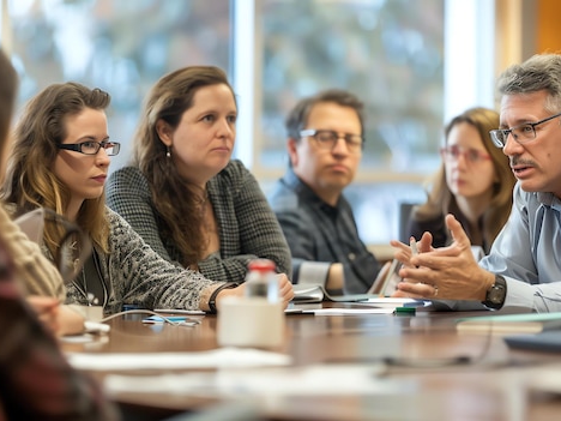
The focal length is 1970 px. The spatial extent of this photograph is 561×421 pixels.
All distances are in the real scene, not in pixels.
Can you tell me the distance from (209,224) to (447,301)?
1751mm

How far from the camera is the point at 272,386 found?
2584 millimetres

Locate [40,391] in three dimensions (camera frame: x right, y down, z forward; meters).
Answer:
(-0.27, 0.21, 2.24)

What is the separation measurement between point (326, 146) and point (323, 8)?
2.17m

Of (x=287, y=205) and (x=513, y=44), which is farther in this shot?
(x=513, y=44)

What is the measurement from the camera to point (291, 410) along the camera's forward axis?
2267mm

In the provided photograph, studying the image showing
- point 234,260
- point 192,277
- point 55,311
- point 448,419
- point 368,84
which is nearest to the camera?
point 448,419

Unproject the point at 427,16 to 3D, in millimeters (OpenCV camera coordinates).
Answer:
(895, -1184, 12015)

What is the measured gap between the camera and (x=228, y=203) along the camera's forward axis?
23.5 feet

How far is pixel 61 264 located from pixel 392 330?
839 millimetres

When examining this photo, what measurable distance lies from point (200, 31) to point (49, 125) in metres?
4.88

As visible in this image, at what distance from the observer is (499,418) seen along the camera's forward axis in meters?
2.22

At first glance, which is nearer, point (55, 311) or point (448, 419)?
point (448, 419)

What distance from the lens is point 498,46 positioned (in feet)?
40.6

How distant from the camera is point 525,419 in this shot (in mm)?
2197

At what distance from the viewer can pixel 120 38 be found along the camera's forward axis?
32.4ft

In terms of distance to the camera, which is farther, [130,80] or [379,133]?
[379,133]

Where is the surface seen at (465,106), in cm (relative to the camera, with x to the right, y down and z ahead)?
(116, -65, 1237)

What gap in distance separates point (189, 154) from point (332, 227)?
2.35 m

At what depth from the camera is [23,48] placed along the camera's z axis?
9.14m

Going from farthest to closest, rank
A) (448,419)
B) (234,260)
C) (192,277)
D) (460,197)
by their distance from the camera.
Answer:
(460,197) > (234,260) > (192,277) > (448,419)

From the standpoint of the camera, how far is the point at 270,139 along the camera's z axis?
1085 centimetres

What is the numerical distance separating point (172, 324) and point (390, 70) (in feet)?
24.3
